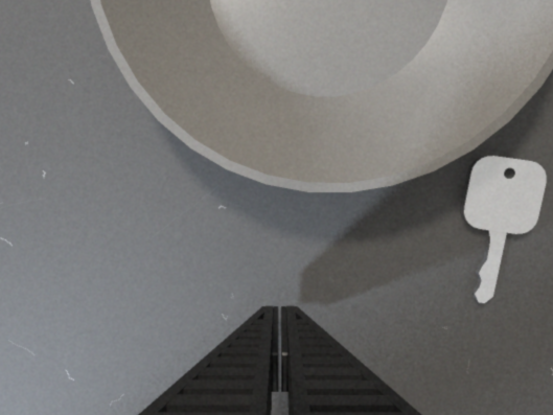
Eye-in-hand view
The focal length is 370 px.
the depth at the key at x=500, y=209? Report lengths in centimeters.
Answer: Somewhere near 13.4 cm.
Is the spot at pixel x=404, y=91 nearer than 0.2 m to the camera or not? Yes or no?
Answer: yes
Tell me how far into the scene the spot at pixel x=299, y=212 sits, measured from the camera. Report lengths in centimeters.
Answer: The spot at pixel x=299, y=212 sits about 14.1 cm away.
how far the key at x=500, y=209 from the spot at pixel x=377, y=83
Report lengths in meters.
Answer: Straight line: 0.064 m.
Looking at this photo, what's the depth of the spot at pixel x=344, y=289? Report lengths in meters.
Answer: 0.144 m from the camera.
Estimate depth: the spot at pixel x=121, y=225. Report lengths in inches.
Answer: The camera is 5.7 in from the spot at pixel x=121, y=225.
